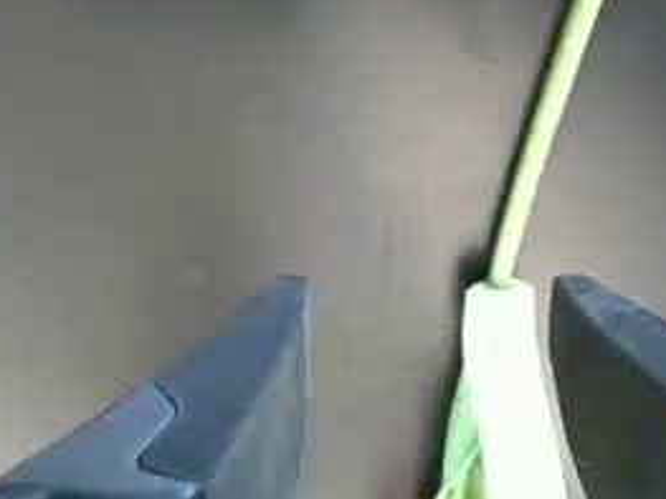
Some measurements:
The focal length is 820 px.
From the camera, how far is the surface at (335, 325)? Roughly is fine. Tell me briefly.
19 centimeters or so.
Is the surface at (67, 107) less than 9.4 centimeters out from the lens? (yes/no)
no
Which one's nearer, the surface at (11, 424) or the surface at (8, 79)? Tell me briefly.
The surface at (8, 79) is nearer the lens.
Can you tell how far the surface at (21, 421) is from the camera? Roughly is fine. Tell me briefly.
Roughly 21 centimeters.
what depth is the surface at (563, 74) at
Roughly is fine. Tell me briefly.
Around 16 centimeters.
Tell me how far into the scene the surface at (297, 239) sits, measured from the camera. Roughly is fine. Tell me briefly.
Maybe 18 centimeters.
